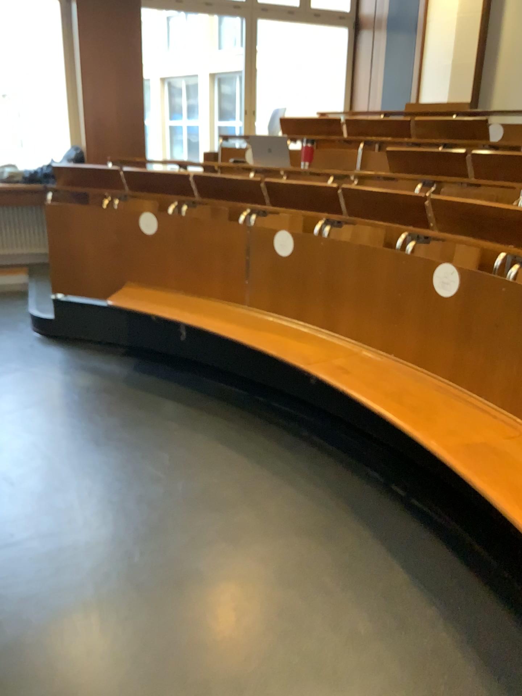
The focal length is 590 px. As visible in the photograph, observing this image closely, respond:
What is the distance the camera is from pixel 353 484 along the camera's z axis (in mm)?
2641

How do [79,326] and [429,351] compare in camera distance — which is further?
[79,326]

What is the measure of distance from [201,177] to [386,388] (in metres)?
1.91

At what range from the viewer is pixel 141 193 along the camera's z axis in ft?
13.2

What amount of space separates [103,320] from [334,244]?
198cm

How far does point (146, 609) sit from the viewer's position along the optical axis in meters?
1.92

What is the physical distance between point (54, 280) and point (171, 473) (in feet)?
7.38

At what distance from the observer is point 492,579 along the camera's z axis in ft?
6.91

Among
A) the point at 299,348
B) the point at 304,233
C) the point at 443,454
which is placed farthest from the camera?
the point at 304,233

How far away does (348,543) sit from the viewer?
2.26 meters

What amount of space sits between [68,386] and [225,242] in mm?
1295

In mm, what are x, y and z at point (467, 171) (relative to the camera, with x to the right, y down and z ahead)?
(1175, -957, 3311)

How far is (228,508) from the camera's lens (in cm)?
245

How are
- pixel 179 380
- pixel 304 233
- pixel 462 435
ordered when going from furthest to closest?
pixel 179 380, pixel 304 233, pixel 462 435

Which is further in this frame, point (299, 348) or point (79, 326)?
point (79, 326)

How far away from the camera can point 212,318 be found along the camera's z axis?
11.1 ft

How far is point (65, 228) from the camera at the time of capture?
13.5ft

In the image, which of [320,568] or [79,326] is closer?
[320,568]

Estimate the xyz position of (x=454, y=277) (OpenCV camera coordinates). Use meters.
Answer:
(0.79, -0.26, 2.38)

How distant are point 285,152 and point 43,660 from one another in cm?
353

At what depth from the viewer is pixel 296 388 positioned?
3.46 meters

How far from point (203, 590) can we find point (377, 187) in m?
2.02

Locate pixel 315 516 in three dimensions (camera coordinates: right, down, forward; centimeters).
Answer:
(23, 73, 241)
